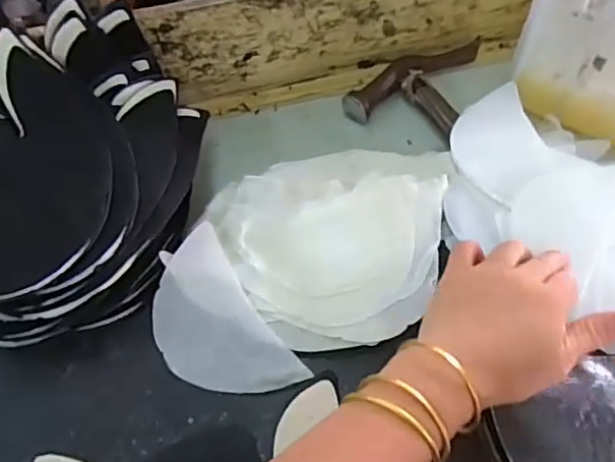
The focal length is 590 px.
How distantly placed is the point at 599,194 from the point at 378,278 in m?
0.177

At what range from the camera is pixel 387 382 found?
0.302 metres

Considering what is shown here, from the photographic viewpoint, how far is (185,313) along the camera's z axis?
0.419 m

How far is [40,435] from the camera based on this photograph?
1.281ft

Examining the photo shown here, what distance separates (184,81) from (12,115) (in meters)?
0.150

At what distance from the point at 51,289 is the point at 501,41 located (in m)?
0.477

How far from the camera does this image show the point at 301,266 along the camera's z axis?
43.5 cm

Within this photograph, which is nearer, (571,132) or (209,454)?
(209,454)

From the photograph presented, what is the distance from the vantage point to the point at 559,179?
1.456ft

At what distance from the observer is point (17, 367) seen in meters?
0.415

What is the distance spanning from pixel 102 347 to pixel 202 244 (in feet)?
0.337

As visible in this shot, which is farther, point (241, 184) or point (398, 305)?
point (241, 184)

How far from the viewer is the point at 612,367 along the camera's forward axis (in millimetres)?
372

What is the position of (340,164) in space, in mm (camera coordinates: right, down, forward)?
(28, -58, 510)

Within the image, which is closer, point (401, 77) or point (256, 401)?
point (256, 401)

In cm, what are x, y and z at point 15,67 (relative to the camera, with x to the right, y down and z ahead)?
(-23.3, -13.0, 46.7)

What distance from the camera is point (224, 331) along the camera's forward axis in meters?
0.411

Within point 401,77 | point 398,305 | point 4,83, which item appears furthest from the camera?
point 401,77

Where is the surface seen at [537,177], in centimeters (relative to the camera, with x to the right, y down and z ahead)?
(17.5, -4.1, 44.7)

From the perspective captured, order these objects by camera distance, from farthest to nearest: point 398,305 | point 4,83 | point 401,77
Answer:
point 401,77
point 4,83
point 398,305

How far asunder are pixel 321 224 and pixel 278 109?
0.550ft

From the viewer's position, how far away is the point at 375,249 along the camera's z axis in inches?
16.96

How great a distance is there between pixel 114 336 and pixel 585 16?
41.7 centimetres
